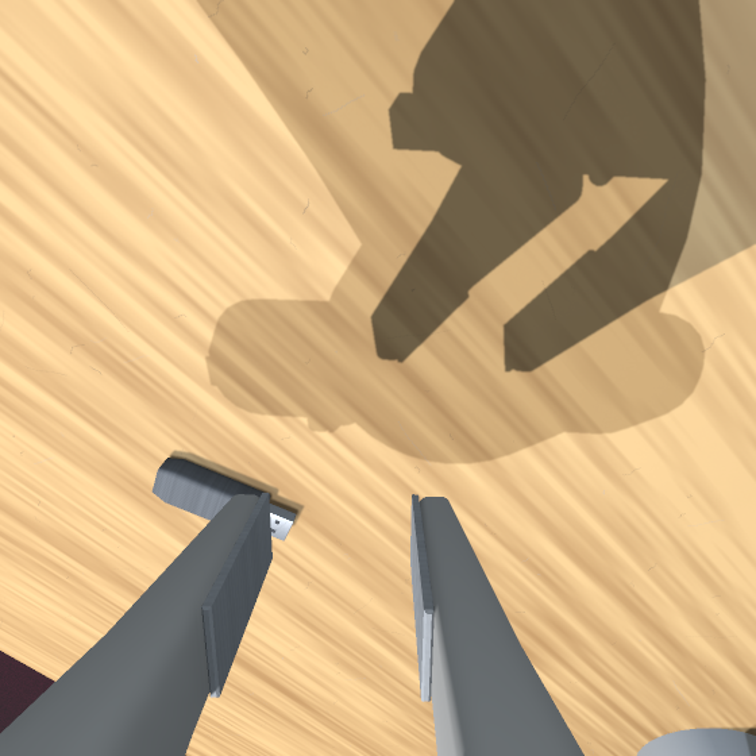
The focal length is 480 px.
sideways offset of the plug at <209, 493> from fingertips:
left by 6 cm
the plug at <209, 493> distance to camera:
18 cm
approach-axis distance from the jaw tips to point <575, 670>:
8 cm
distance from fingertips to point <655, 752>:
24 cm
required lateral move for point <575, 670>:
right
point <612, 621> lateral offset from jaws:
right by 10 cm
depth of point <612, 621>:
20 cm
